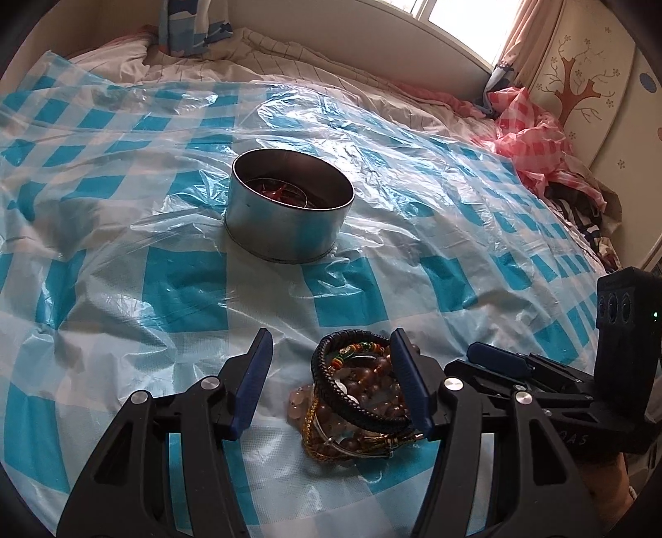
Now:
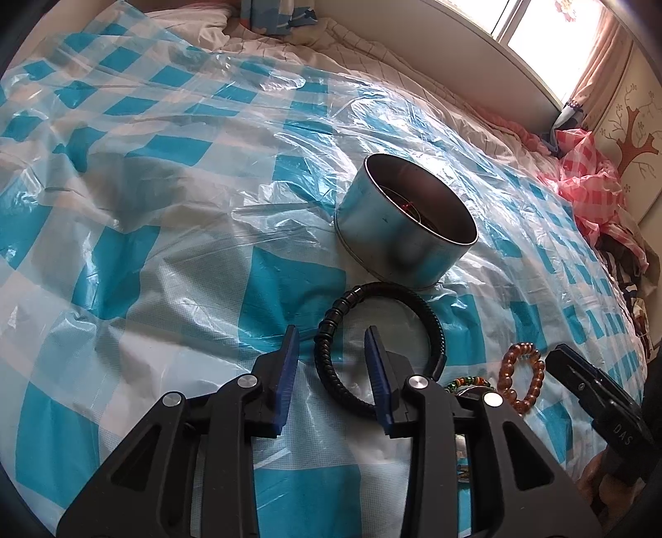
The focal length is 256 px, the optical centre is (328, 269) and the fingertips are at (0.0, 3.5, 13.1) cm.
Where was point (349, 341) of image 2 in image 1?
[232, 310]
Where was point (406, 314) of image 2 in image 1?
[287, 284]
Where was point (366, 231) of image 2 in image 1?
[240, 218]
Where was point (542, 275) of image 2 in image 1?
[460, 229]
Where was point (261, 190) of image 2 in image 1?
[155, 204]
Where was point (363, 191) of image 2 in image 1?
[234, 186]
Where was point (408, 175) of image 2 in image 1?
[289, 162]
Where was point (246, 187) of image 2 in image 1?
[144, 205]
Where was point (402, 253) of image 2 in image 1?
[273, 231]
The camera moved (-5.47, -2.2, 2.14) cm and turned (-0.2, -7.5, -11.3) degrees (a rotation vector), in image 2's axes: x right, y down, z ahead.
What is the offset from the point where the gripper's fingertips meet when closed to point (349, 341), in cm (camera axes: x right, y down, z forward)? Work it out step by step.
In image 1: (232, 310)
Lens distortion: too large to triangulate
Depth by eye ~ 12.6 cm
Right of the camera = (x - centre x) * depth / focal length = (349 - 328) * 12.6 / 256 = 1.0 cm
Down from the camera = (y - centre y) * depth / focal length = (341 - 269) * 12.6 / 256 = 3.5 cm
Offset = (right, down, depth) - fingertips = (1.0, 3.5, 12.6) - (0.0, 3.5, 13.1) = (1.0, 0.0, -0.5) cm
Between the fingers? yes
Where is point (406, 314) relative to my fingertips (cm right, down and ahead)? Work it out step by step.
In image 1: (287, 284)
Lens distortion: small
Without the rotation = (287, 284) rotated by (0.2, 7.5, 11.3) degrees = (319, 278)
Parallax in x = 319 - 406 = -87 px
Pixels from centre = 319 - 328 = -9 px
Depth = (focal length * move right - pixels from centre * move ahead) / parallax = (256 * (-5.47) - (-9) * 2.14) / (-87) = (-1400.32 - (-19.26)) / (-87) = -1381.06 / (-87) = 15.9 cm
Right of the camera ~ 5.1 cm
Down from the camera ~ 2.9 cm
Offset = (right, down, depth) - fingertips = (5.1, 2.9, 15.9) - (0.0, 3.5, 13.1) = (5.1, -0.6, 2.8) cm
Between the fingers? no
